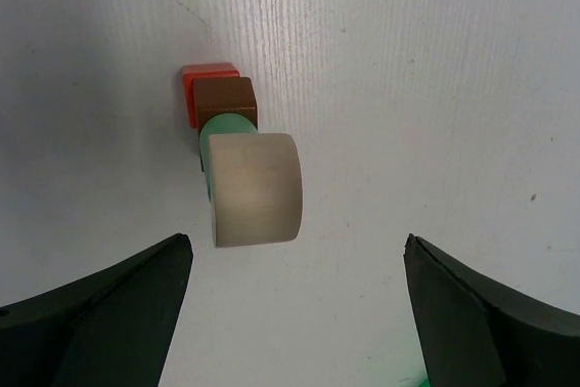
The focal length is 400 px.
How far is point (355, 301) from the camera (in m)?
0.354
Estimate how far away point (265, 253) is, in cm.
30.4
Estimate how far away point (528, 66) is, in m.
0.300
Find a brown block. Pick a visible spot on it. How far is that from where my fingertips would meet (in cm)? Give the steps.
Where the fingertips would meet: at (297, 243), depth ≈ 14.9 cm
Brown block: at (217, 95), depth ≈ 20.0 cm
Forward = object depth - fingertip depth = 20.0 - 14.9 = 5.1 cm
Right of the fingertips ≈ -4.2 cm
Down from the fingertips ≈ -6.8 cm
Straight-line distance = √(forward² + right² + down²) = √(5.1² + (-4.2)² + (-6.8)²) = 9.5 cm
